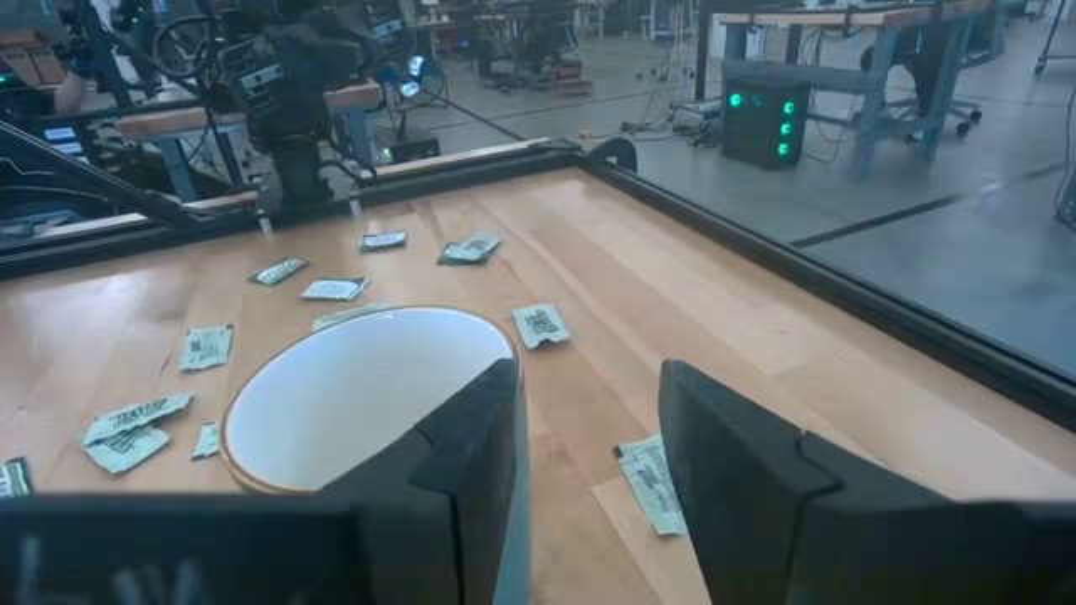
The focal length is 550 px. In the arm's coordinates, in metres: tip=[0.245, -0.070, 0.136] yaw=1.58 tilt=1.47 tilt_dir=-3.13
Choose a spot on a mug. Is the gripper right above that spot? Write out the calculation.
Mug: at (337, 404)
Spot straight below the gripper: below the image
Gap right in the image ≈ -0.078 m
Gap up in the image ≈ 0.052 m
Image right, in the arm's axes = (cos(yaw), sin(yaw)) = (cos(1.58), sin(1.58)) = (-0.009, 1.000)
Image up, in the arm's axes = (-sin(yaw), cos(yaw)) = (-1.000, -0.009)
Move = gap right × image right + gap up × image up = -0.078 × (-0.009, 1.000) + 0.052 × (-1.000, -0.009) = (-0.051, -0.078) m
Goal = tip + move = (0.245, -0.070) + (-0.051, -0.078) = (0.194, -0.148) m
Distance to move = √((-0.051)² + (-0.078)²) = 0.093 m
Lined up (within 0.02 m)? 0.093 ≥ 0.02, so no
